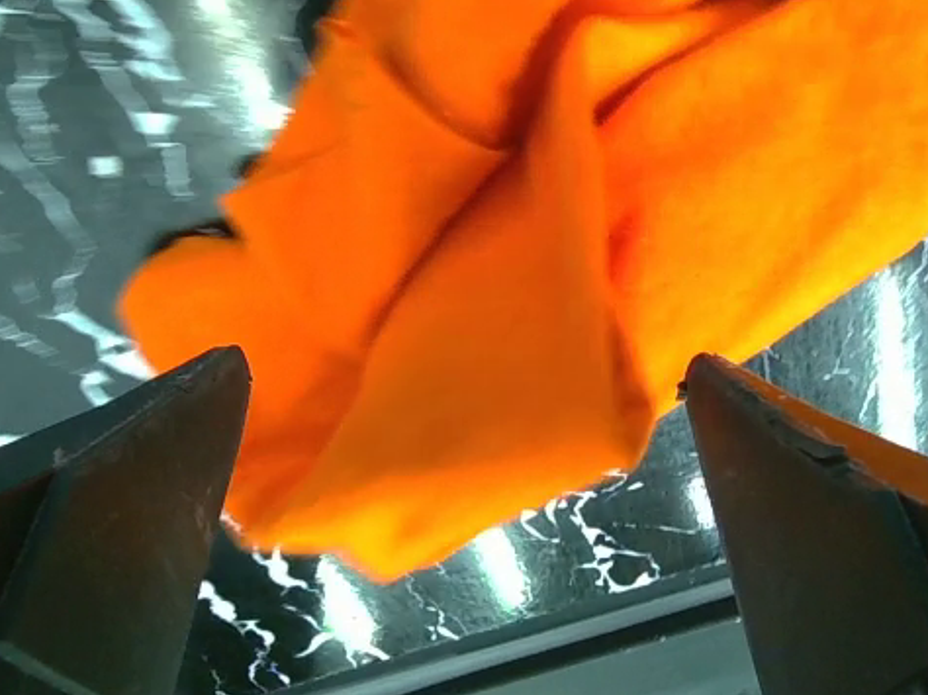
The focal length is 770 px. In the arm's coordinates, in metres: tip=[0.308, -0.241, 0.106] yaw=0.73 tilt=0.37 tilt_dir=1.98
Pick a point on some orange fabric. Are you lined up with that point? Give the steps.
Orange fabric: pixel (674, 55)
Spot straight below the gripper: (450, 257)
Offset right in the image: about 0.058 m
Offset up in the image: about 0.044 m
Image right, in the arm's axes = (cos(yaw), sin(yaw)) = (cos(0.73), sin(0.73)) = (0.745, 0.667)
Image up, in the arm's axes = (-sin(yaw), cos(yaw)) = (-0.667, 0.745)
Move = offset right * image right + offset up * image up = 0.058 * (0.745, 0.667) + 0.044 * (-0.667, 0.745) = (0.014, 0.071) m
Goal = tip + move = (0.308, -0.241) + (0.014, 0.071) = (0.322, -0.170) m
Length of the move = sqrt(0.014^2 + 0.071^2) = 0.072 m
Lined up (within 0.02 m)? 0.072 >= 0.02, so no
